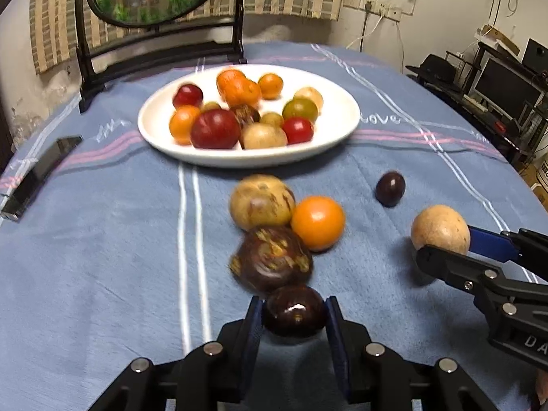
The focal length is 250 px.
Distance (the small dark plum at <295, 310>, the dark mangosteen at <271, 260>): 4cm
the speckled yellow fruit at <262, 202> grasp width: 4cm
